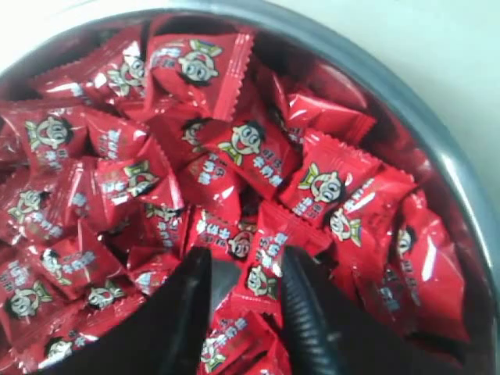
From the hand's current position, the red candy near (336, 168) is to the right.
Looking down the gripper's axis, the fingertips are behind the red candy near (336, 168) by 25 mm.
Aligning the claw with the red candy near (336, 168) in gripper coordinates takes 31 mm to the right and 26 mm up.
